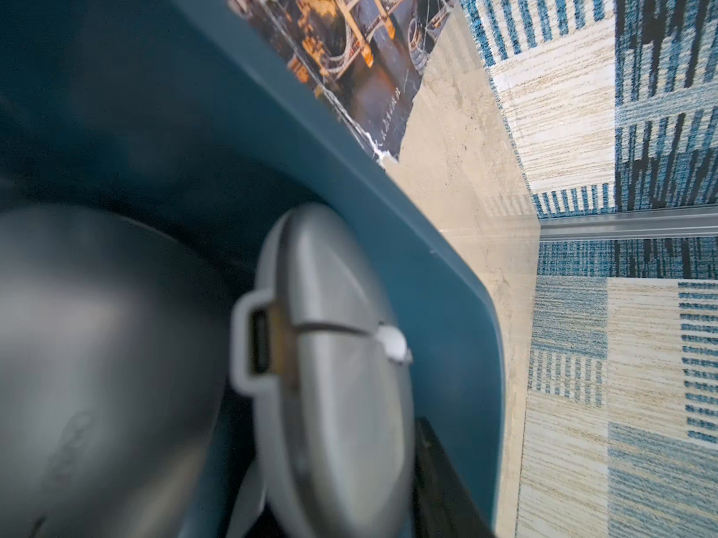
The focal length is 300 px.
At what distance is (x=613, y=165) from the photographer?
15.68 inches

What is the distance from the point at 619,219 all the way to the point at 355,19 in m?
0.582

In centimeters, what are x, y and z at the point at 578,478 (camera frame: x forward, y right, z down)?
(45.3, 33.5, 29.8)

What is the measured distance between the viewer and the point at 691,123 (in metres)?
0.319

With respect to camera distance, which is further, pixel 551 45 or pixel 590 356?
pixel 590 356

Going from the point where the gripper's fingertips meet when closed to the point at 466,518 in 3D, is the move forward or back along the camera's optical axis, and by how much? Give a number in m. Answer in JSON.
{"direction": "back", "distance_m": 0.038}

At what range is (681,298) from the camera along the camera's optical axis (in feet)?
1.435

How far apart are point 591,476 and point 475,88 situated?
53.7 cm

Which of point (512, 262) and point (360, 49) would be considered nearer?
point (360, 49)

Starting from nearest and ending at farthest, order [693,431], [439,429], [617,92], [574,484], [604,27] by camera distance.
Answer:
[439,429], [604,27], [617,92], [693,431], [574,484]

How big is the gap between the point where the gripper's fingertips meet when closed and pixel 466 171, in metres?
0.220

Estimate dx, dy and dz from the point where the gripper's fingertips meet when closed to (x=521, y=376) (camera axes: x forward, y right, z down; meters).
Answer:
(0.328, 0.228, 0.095)

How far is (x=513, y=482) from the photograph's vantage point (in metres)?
0.402

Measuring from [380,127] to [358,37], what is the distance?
0.033 meters

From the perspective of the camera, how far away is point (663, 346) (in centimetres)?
43.6

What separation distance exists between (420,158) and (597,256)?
0.511 metres

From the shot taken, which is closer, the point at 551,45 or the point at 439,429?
the point at 439,429

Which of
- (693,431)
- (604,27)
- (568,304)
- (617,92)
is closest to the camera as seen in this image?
(604,27)

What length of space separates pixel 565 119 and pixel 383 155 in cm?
34.6

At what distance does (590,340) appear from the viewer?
1.618 feet

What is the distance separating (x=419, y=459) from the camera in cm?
7.6

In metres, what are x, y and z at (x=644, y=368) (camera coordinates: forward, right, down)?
(0.442, 0.433, 0.141)

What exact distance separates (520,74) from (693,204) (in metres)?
0.368

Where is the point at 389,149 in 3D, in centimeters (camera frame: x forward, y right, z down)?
(13.7, 1.4, -5.2)

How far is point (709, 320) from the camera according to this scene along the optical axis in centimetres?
41.3

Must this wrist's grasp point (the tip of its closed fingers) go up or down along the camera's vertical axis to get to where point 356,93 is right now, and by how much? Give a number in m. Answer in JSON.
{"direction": "up", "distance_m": 0.115}

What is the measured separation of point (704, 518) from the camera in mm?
367
